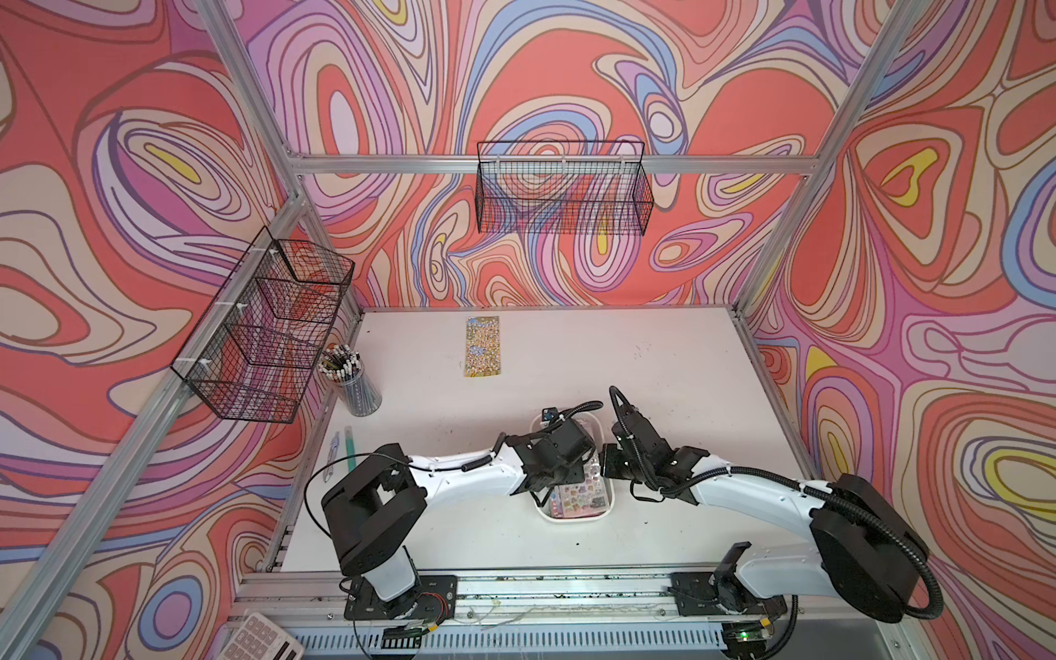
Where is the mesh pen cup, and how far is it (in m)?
(366, 400), 0.966 m
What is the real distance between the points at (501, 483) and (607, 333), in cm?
70.5
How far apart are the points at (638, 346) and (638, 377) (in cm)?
10.2
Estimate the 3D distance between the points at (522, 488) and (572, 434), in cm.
12.3
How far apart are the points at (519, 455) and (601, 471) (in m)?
0.243
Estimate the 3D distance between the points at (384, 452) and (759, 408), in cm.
92.8
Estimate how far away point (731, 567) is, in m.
0.650
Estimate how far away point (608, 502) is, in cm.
79.9
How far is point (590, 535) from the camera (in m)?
0.820
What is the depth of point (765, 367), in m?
1.150
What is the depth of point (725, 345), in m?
1.146
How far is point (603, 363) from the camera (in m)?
1.099
